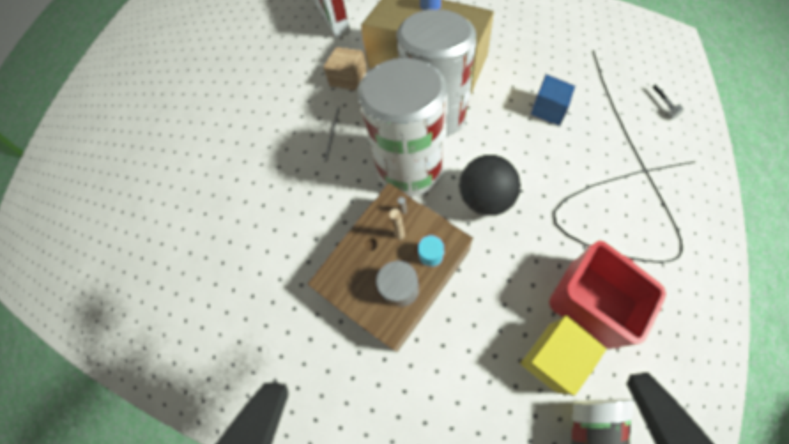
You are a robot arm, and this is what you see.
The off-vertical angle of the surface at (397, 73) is 90 deg.
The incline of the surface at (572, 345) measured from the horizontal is 0 deg.
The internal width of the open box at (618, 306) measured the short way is 5 cm.
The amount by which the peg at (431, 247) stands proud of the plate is 2 cm.
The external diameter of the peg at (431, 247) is 2 cm.
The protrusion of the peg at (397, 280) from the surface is 3 cm.
